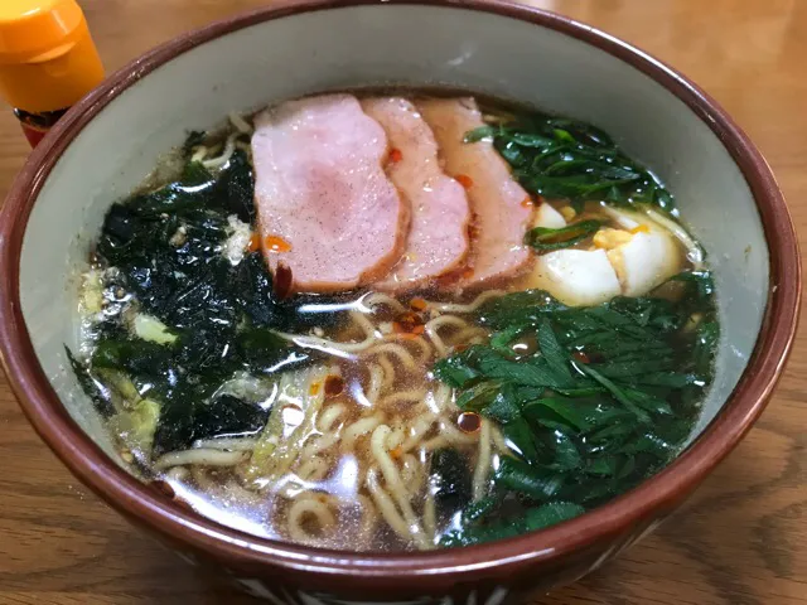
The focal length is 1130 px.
how far away is the egg slice near <576, 276> from the camera in this shot
Give it in centimetres. A rough figure will do. Number only.
28
